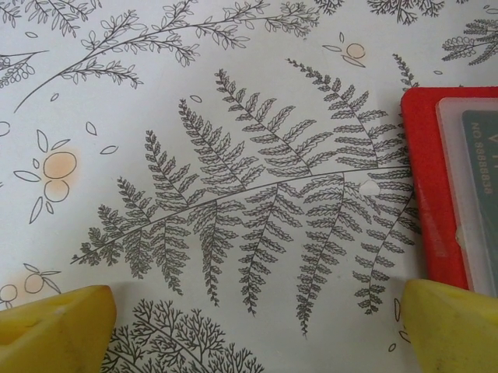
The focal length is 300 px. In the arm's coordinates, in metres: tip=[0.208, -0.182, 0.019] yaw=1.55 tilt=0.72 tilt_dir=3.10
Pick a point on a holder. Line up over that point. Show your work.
Holder: at (424, 193)
Going straight down, the gripper lands at: (257, 295)
Error right in the picture: about 0.057 m
Error up in the picture: about 0.032 m
Picture right, in the arm's axes = (cos(yaw), sin(yaw)) = (cos(1.55), sin(1.55)) = (0.021, 1.000)
Picture up, in the arm's axes = (-sin(yaw), cos(yaw)) = (-1.000, 0.021)
Move = error right * picture right + error up * picture up = 0.057 * (0.021, 1.000) + 0.032 * (-1.000, 0.021) = (-0.031, 0.058) m
Target = tip + move = (0.208, -0.182) + (-0.031, 0.058) = (0.177, -0.124) m
Length of the move = sqrt((-0.031)^2 + 0.058^2) = 0.066 m
Already lined up (within 0.02 m)? 0.066 >= 0.02, so no
